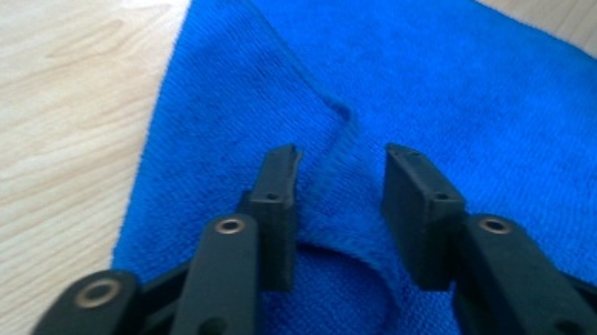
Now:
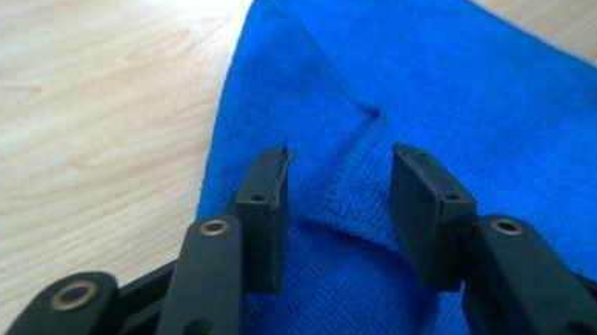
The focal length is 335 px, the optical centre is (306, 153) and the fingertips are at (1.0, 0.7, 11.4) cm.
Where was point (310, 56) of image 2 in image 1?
[268, 43]
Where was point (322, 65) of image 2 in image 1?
[283, 53]
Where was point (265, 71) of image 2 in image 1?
[218, 61]
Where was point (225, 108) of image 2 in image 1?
[168, 104]
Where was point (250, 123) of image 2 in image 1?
[197, 121]
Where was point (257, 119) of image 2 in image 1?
[207, 115]
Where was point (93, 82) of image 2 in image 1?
[8, 84]
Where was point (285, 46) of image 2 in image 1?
[240, 33]
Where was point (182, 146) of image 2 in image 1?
[110, 149]
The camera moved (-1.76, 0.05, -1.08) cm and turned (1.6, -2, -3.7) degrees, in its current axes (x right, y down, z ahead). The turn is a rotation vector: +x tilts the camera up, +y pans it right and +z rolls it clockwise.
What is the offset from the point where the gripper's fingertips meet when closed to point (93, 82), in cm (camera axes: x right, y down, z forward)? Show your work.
In image 1: (8, 84)
Lens distortion: small
With the camera's turn undone = (8, 84) rotated by (-1.6, 2, 3.7) degrees = (35, 78)
Shift in x = 35 - 93 = -58 px
Pixels from centre = 35 - 306 = -271 px
Depth = (focal length * move right - pixels from centre * move ahead) / shift = (335 * (-1.76) - (-271) * (-1.08)) / (-58) = (-589.6 - 292.68) / (-58) = -882.28 / (-58) = 15.2 cm
Right of the camera: about -9.8 cm
Down from the camera: about -3.3 cm
Offset = (right, down, depth) - fingertips = (-9.8, -3.3, 15.2) - (1.0, 0.7, 11.4) = (-10.8, -4.0, 3.8) cm
Between the fingers? no
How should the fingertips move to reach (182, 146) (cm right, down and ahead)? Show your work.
In image 1: (110, 149)
Lens distortion: small
With the camera's turn undone = (110, 149) rotated by (-1.6, 2, 3.7) degrees = (126, 146)
Shift in x = 126 - 182 = -56 px
Pixels from centre = 126 - 306 = -180 px
Depth = (focal length * move right - pixels from centre * move ahead) / shift = (335 * (-1.76) - (-180) * (-1.08)) / (-56) = (-589.6 - 194.4) / (-56) = -784 / (-56) = 14.0 cm
Right of the camera = (x - centre x) * depth / focal length = (182 - 306) * 14.0 / 335 = -5.2 cm
Down from the camera = (y - centre y) * depth / focal length = (146 - 153) * 14.0 / 335 = -0.3 cm
Offset = (right, down, depth) - fingertips = (-5.2, -0.3, 14.0) - (1.0, 0.7, 11.4) = (-6.2, -1.0, 2.6) cm
Between the fingers? no
